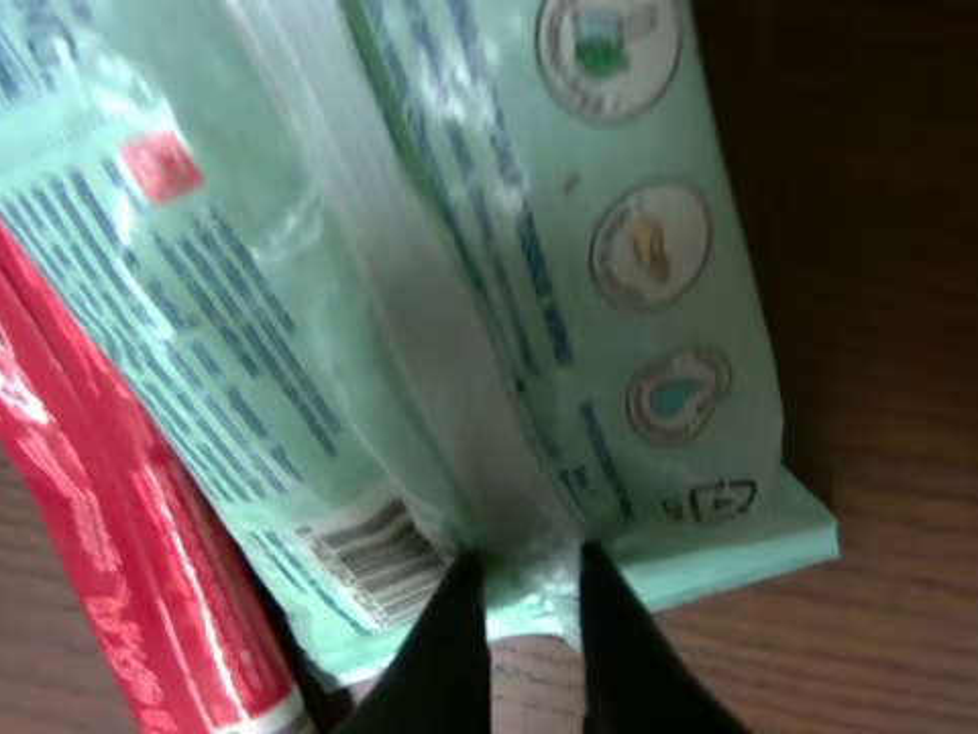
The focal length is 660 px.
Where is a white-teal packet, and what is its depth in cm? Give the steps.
Pixel: (367, 213)
Opposite edges: (109, 352), (725, 178)
Apparent span = √((725 − 109)² + (352 − 178)²) = 640 px
Physical span ≈ 6.7 cm
Distance from the camera = focal length × physical span / apparent span = 660 × 6.7 / 640 = 6.9 cm
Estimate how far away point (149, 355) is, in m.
0.071
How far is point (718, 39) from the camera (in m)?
0.081
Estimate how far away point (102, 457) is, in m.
0.088
